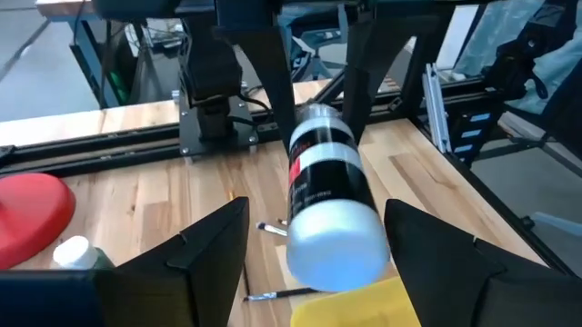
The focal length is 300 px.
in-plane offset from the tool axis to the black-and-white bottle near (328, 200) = Right 0.002 metres, up 0.011 metres
